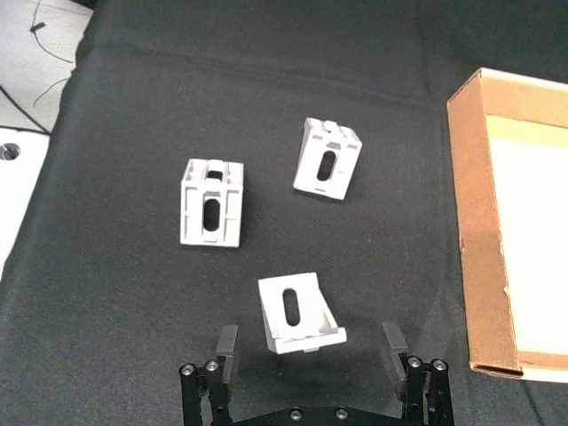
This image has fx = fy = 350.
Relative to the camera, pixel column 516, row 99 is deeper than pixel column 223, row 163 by 4.1 centimeters.
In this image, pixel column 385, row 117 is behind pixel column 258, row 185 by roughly 3.5 centimeters.
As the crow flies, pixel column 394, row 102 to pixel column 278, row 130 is 9.8 centimeters.
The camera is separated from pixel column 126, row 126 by 22.7 centimeters.
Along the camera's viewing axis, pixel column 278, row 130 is 24.6 centimeters out.
